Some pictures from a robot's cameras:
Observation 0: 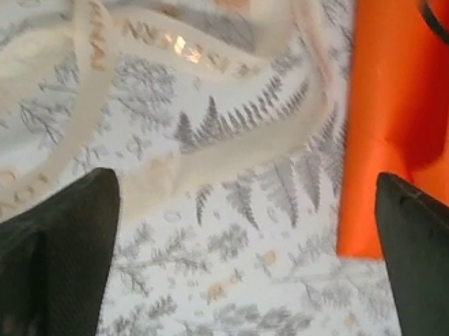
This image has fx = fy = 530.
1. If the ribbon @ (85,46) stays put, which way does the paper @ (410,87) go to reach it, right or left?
left
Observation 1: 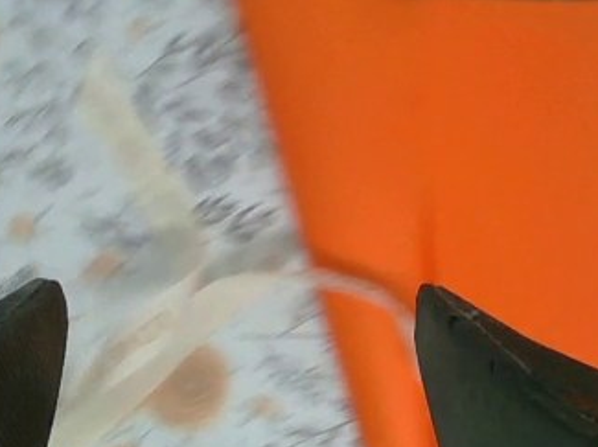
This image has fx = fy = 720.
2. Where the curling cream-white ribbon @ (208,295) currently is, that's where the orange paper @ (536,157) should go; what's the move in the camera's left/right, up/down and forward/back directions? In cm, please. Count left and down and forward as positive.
[17.9, 7.5, 0.4]
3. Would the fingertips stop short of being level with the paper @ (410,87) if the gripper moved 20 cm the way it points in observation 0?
No.
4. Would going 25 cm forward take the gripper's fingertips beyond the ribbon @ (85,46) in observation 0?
Yes.
